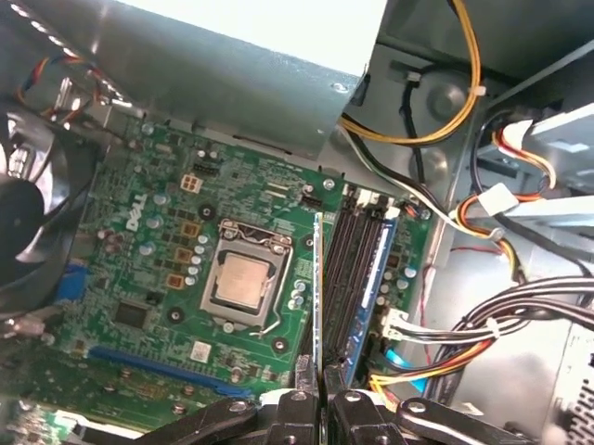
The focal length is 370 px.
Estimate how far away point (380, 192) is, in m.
0.267
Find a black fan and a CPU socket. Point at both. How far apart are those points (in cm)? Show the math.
Black fan: pixel (48, 162), depth ≈ 17.8 cm
CPU socket: pixel (252, 255), depth ≈ 25.7 cm
Gap in the image plane ≈ 10.4 cm
Depth gap = 25.7 − 17.8 = 7.9 cm
Distance = √(gap in the image plane² + depth gap²) = √(10.4² + 7.9²) = 13.1 cm
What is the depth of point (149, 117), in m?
0.266
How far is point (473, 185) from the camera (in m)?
0.210
